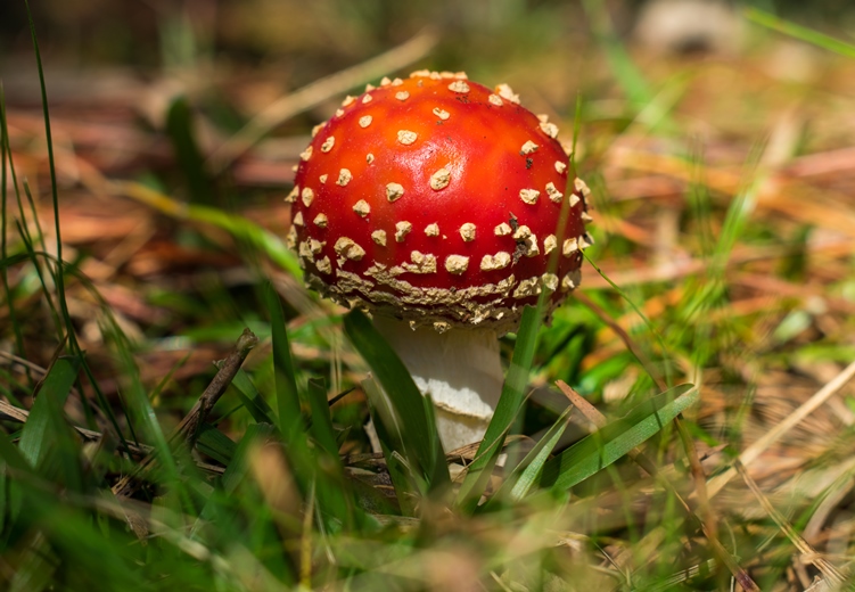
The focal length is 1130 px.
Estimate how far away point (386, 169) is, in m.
0.224
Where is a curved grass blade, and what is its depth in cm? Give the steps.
Pixel: (502, 409)
Edges: (468, 509), (539, 309)
Size in pixels = √((539 − 468)² + (509 − 309)²) = 212 px
Real size ≈ 4.1 cm
Distance from the camera = focal length × real size / size in pixels = 1130 × 4.1 / 212 = 21.9 cm
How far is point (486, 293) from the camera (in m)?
0.227
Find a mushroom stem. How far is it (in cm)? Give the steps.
Pixel: (451, 375)
Edges: (379, 314), (487, 424)
Size in pixels = √((487 − 379)² + (424 − 314)²) = 154 px
Real size ≈ 3.5 cm
Distance from the camera = focal length × real size / size in pixels = 1130 × 3.5 / 154 = 25.7 cm
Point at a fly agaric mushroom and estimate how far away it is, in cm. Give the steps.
Pixel: (441, 228)
Edges: (407, 81), (482, 436)
Size in pixels = √((482 − 407)² + (436 − 81)²) = 363 px
Real size ≈ 7.4 cm
Distance from the camera = focal length × real size / size in pixels = 1130 × 7.4 / 363 = 23.0 cm
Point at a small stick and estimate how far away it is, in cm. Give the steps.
Pixel: (195, 413)
Edges: (120, 496), (256, 337)
Size in pixels = √((256 − 120)² + (496 − 337)²) = 209 px
Real size ≈ 4.0 cm
Distance from the camera = focal length × real size / size in pixels = 1130 × 4.0 / 209 = 21.6 cm
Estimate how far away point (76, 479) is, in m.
0.194
